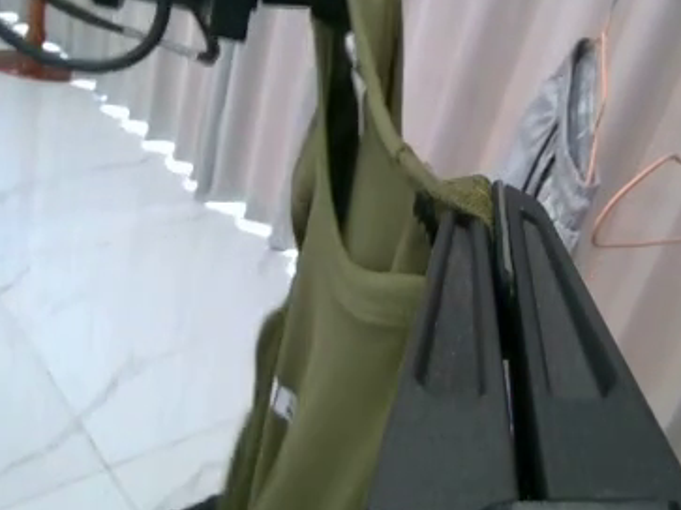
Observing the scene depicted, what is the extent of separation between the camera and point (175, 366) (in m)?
1.461

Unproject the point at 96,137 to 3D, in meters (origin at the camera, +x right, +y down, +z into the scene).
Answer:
(-0.885, -0.436, 2.367)

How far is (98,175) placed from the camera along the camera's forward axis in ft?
6.983

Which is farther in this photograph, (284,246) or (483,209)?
(284,246)

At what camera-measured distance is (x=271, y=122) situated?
1920 mm

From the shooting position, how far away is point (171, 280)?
68.07 inches

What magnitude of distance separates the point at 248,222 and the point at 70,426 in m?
0.920

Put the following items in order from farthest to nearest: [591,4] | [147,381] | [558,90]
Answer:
[147,381], [591,4], [558,90]

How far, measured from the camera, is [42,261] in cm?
169.8

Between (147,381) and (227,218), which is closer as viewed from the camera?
(147,381)

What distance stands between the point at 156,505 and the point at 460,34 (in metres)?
1.162

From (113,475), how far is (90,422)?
138 millimetres

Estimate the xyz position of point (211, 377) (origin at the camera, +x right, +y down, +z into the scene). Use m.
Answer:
(-0.287, 0.276, 1.450)

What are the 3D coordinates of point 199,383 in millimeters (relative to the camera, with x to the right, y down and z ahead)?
(-308, 284, 1434)

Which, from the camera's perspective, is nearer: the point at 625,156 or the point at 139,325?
the point at 625,156

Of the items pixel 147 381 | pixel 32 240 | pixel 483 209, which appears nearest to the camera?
pixel 483 209

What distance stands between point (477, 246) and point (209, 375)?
1390 mm

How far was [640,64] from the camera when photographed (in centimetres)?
111.5

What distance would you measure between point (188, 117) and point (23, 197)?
0.586 metres

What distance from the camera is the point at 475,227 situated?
0.139m

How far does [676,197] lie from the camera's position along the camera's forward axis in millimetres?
1099

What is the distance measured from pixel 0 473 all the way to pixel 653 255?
1.271 m

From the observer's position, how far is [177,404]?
1371 millimetres
